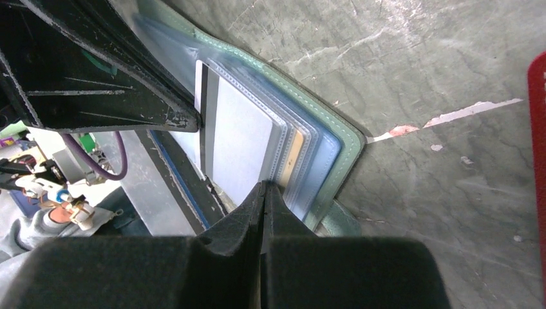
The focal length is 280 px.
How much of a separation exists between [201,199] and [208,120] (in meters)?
0.147

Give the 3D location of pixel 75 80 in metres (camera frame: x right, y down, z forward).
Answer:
(-0.105, -0.038, 0.143)

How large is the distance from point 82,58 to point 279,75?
0.099m

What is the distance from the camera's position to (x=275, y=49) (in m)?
0.122

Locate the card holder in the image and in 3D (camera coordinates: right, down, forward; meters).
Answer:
(341, 151), at (0.026, -0.001, 0.116)

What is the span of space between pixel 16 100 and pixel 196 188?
0.166 m

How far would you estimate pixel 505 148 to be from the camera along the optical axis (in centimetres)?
7.7

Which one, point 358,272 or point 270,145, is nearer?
point 358,272

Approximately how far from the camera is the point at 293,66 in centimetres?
11.9

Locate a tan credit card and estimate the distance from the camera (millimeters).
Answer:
(291, 161), 130 millimeters

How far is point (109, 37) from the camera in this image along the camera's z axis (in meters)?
0.133

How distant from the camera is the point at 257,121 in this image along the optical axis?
131 millimetres

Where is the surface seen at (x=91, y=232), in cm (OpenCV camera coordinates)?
(-61.3, 26.1, 90.9)

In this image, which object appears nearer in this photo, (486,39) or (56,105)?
(486,39)

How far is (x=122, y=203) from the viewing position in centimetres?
100.4

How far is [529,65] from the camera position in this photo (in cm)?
6.6

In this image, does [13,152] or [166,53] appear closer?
[166,53]

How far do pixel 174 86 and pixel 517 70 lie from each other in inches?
5.71

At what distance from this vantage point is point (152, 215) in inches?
21.60
